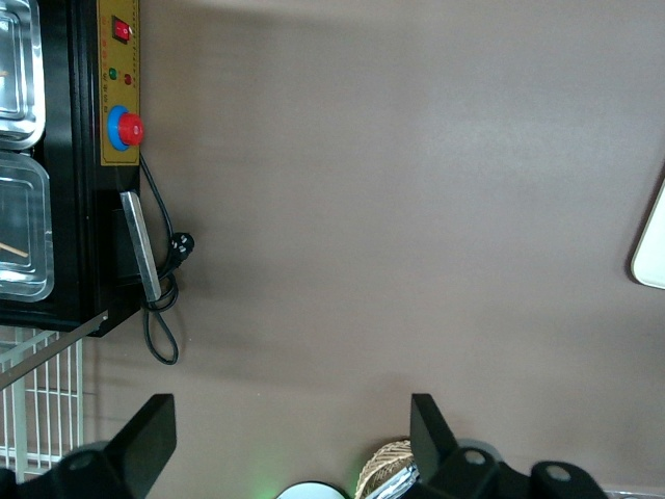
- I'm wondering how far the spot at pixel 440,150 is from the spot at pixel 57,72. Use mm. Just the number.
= 473
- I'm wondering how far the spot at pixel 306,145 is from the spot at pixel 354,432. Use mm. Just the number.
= 477
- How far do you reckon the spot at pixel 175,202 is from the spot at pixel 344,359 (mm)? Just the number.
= 359
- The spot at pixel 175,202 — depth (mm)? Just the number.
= 605
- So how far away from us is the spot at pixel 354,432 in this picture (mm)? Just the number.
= 681
